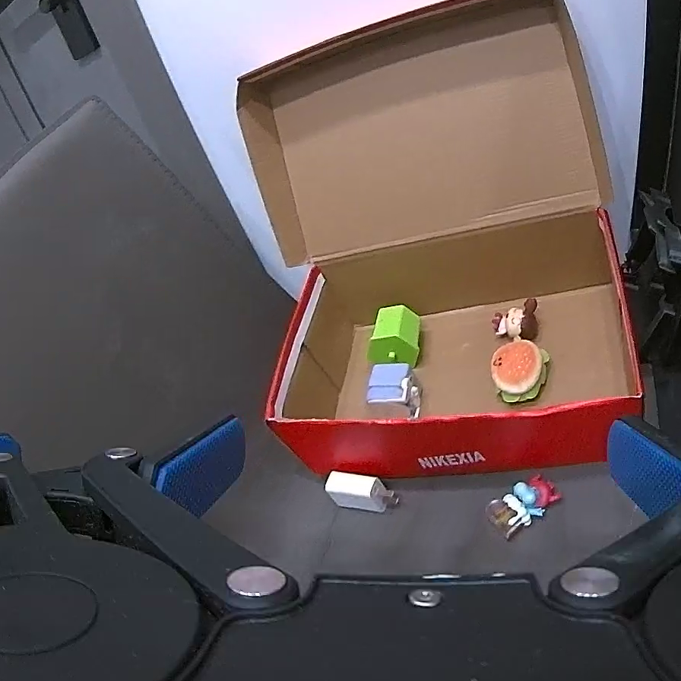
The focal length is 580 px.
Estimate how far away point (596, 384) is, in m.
0.52
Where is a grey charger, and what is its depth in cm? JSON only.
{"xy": [391, 389], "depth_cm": 53.7}
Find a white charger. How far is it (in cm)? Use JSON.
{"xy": [359, 492], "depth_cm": 47.5}
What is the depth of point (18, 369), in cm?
34.2
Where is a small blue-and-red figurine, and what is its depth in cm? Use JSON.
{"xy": [523, 507], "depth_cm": 43.2}
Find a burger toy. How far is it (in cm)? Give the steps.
Pixel: (519, 372)
Edges: (490, 372), (549, 372)
Size in the image = 549 - 490 = 59 px
Actual size ≈ 5.5 cm
Depth = focal length * actual size / size in the image = 580 * 5.5 / 59 = 54.1 cm
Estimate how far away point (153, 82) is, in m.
0.60
